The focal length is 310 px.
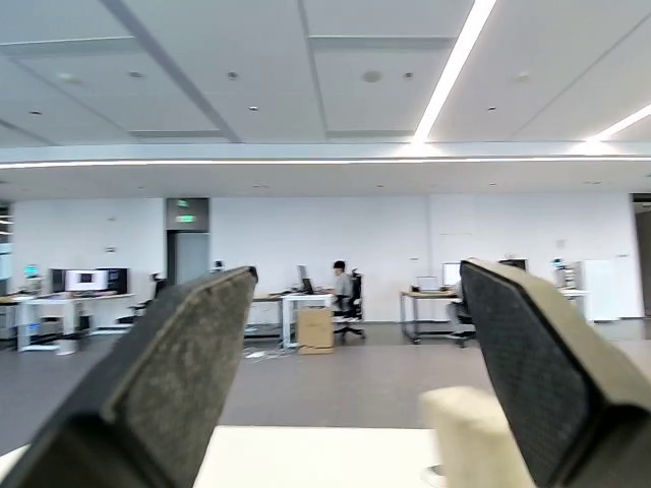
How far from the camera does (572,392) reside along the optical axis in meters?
0.052

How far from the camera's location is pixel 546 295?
0.065 m

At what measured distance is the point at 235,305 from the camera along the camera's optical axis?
8.2 centimetres

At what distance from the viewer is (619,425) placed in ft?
0.149

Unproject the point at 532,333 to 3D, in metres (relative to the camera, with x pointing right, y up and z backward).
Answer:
(0.038, -0.015, -0.062)

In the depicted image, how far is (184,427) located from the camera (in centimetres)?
6.3

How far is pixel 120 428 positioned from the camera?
0.161 ft

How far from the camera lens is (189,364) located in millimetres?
64

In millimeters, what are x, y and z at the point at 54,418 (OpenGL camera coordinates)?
(-43, -23, -45)

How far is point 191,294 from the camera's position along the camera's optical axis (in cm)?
6.6

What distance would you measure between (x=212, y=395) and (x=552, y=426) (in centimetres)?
7.1

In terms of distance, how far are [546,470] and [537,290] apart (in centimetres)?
3.5

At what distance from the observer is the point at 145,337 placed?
0.189 feet

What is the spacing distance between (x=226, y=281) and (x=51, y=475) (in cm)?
4.5

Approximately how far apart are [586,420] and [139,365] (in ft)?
0.243

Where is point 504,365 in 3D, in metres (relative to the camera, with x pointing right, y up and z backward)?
(0.037, -0.025, -0.073)

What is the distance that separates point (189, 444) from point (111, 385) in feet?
0.078
